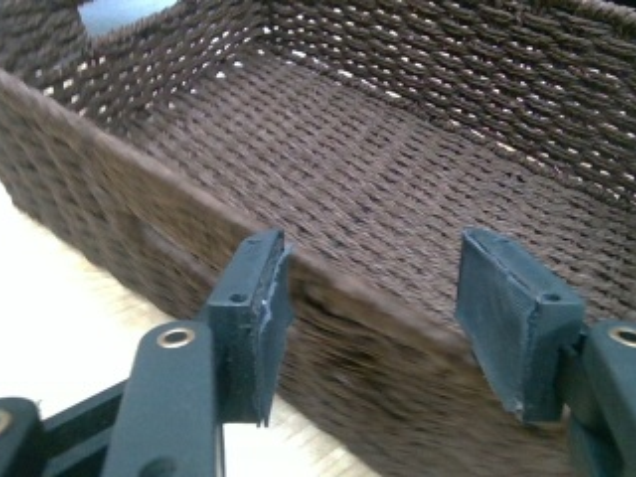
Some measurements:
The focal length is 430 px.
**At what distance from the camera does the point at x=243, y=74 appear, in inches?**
The depth is 15.0 in.

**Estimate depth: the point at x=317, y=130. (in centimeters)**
I'd estimate 34.3 cm.

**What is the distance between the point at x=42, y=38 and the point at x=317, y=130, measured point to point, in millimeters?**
About 192 mm.

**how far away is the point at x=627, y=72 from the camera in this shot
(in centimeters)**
Estimated at 27.4 cm.

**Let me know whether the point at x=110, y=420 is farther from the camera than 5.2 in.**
Nope.

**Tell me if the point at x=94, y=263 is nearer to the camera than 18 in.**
Yep.

